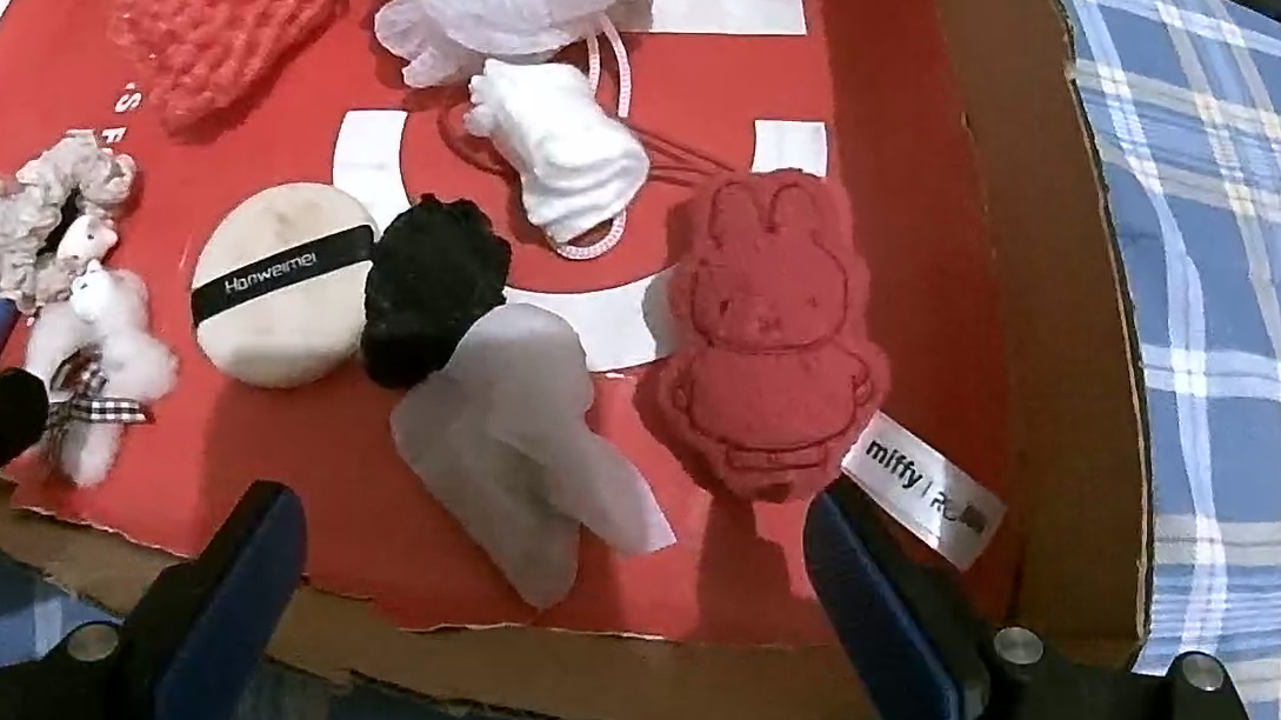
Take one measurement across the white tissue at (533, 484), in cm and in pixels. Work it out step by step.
Real size ≈ 5.3 cm
Edges: (460, 341), (577, 568)
Size in pixels = √((577 - 460)² + (568 - 341)²) = 255 px
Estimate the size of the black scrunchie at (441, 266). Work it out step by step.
Real size ≈ 4.0 cm
Edges: (362, 354), (486, 219)
Size in pixels = √((486 - 362)² + (354 - 219)²) = 183 px
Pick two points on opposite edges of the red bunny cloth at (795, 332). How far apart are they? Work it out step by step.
Real size ≈ 3.8 cm
Edges: (676, 336), (863, 331)
Size in pixels = √((863 - 676)² + (336 - 331)²) = 187 px
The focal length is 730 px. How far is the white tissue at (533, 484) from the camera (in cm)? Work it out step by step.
Distance = focal length × real size / size in pixels = 730 × 5.3 / 255 = 15.2 cm
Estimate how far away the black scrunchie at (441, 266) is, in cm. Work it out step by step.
Distance = focal length × real size / size in pixels = 730 × 4.0 / 183 = 16.0 cm
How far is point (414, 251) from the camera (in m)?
0.153
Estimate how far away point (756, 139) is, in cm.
18.8
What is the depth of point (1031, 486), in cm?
10.5
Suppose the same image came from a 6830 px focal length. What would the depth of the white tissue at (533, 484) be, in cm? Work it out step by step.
Distance = focal length × real size / size in pixels = 6830 × 5.3 / 255 = 142.0 cm
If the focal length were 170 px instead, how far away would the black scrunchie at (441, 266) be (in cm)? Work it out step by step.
Distance = focal length × real size / size in pixels = 170 × 4.0 / 183 = 3.7 cm
